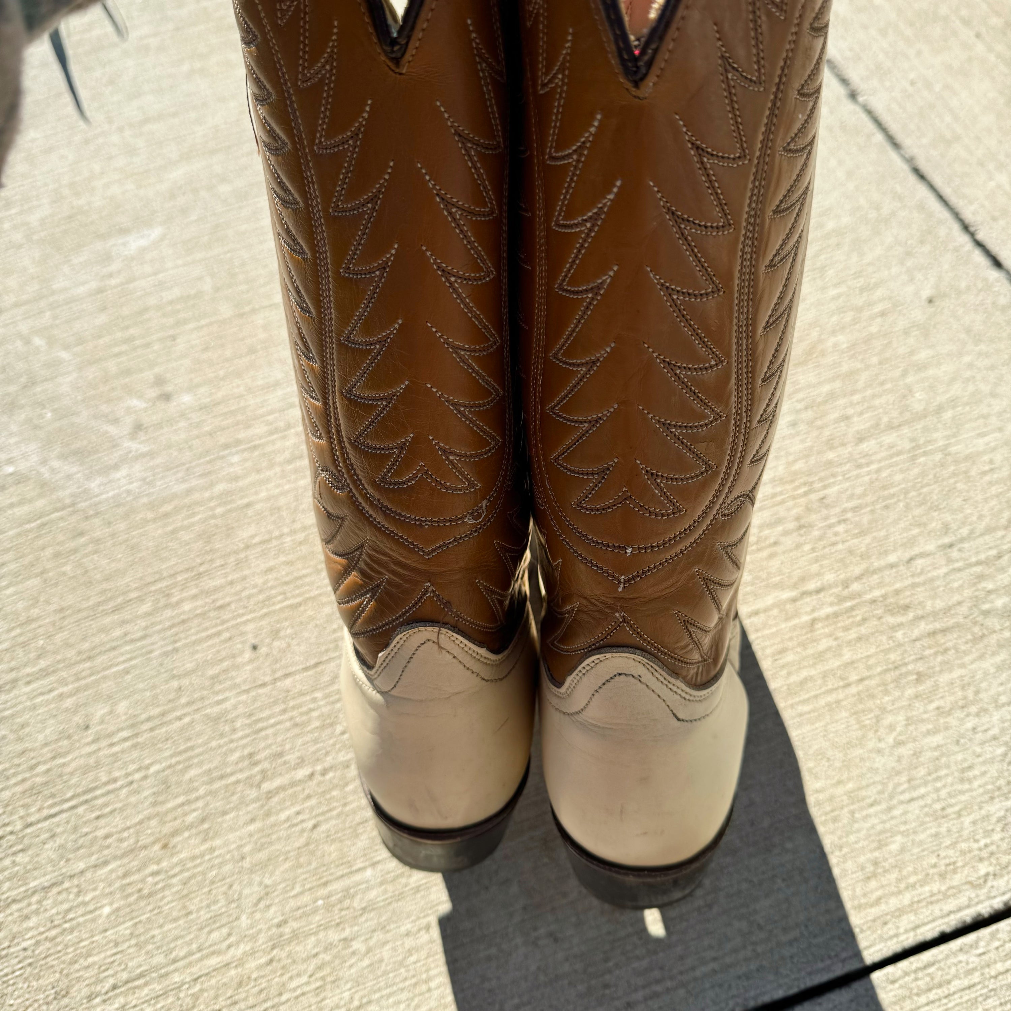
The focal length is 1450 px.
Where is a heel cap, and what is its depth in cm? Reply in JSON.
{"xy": [638, 879], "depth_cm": 59.7}
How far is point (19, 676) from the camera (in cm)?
71.1
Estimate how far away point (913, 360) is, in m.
0.80
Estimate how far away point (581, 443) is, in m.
0.50
